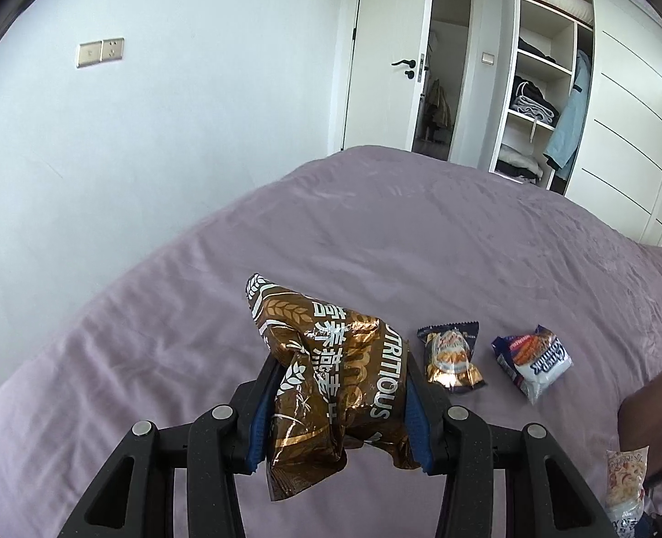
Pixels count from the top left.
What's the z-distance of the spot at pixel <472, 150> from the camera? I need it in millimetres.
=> approximately 1535 mm
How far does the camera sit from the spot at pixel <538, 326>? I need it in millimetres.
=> approximately 239 mm
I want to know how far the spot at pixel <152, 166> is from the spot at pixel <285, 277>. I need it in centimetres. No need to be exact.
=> approximately 79 cm
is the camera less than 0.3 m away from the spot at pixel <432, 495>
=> yes
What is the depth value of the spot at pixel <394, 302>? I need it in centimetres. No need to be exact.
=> approximately 27 cm
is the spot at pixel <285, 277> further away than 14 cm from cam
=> yes
